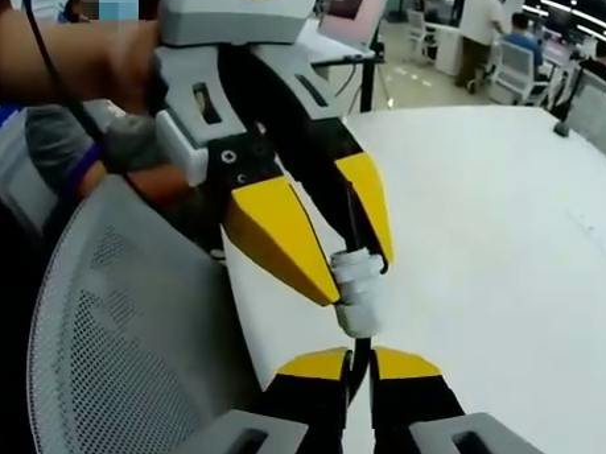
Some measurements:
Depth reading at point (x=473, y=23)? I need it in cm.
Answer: 217.7cm
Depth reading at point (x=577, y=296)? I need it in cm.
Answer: 23.9cm
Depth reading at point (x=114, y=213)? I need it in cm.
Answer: 23.2cm
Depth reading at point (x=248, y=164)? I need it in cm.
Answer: 9.5cm
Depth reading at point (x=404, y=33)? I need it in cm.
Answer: 408.8cm
